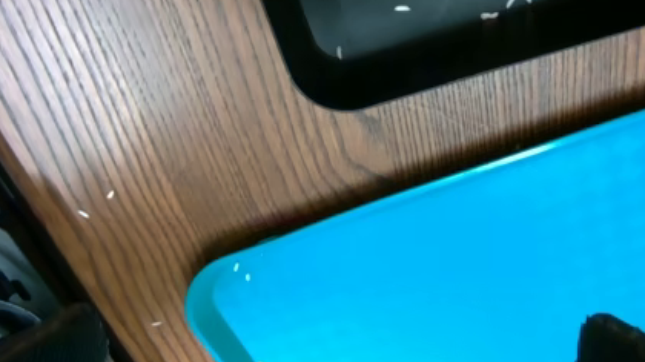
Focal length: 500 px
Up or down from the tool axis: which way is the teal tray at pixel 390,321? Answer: Down
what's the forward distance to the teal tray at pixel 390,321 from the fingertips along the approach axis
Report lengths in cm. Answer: Around 17.8 cm
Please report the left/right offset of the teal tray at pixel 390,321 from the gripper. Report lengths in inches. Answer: 1.3 in right
